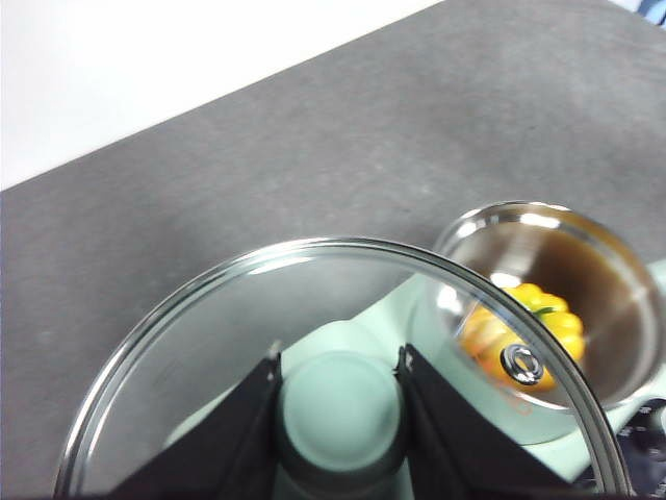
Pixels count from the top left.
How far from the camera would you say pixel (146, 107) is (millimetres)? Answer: 562 millimetres
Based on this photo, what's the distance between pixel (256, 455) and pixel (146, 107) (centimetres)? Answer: 55.7 centimetres
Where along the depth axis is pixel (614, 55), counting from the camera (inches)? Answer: 28.1 inches
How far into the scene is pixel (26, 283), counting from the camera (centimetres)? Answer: 45.7 centimetres
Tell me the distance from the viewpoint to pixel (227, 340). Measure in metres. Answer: 0.158 metres
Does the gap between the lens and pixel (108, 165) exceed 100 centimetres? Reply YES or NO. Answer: NO
